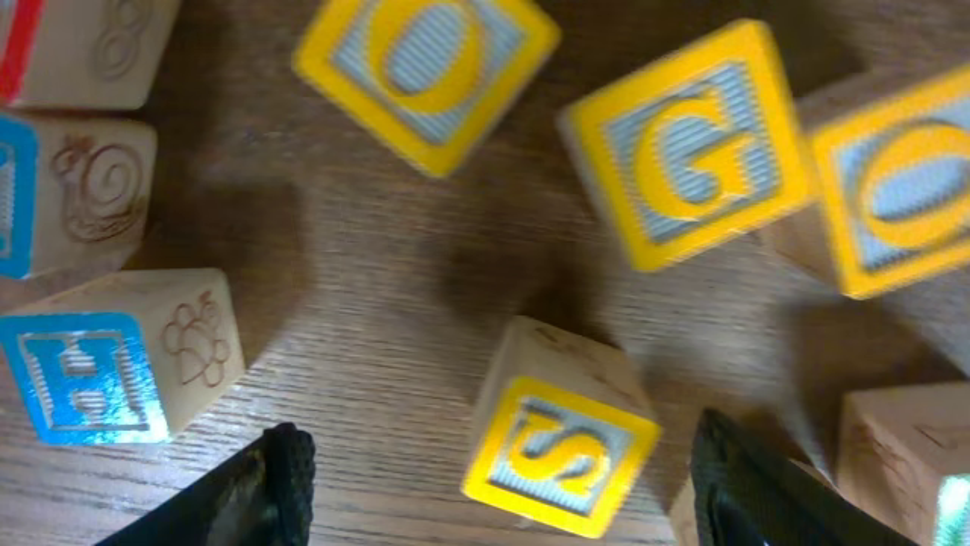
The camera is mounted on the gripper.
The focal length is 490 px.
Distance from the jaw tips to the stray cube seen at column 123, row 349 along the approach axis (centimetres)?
Approximately 0.9 cm.
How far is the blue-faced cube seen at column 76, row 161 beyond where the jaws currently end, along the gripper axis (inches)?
About 0.9 in, forward only.
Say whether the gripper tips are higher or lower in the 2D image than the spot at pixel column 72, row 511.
In the 2D image, the gripper tips appear higher than the spot at pixel column 72, row 511.
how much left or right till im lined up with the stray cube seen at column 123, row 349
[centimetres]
Maybe 7.1 cm left.
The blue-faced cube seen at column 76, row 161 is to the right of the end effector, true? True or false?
False.
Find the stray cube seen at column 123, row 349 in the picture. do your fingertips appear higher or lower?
In the picture, the fingertips appear lower than the stray cube seen at column 123, row 349.
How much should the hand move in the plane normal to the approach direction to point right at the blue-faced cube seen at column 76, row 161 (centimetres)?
The gripper should go 7.9 cm left and 5.0 cm up.
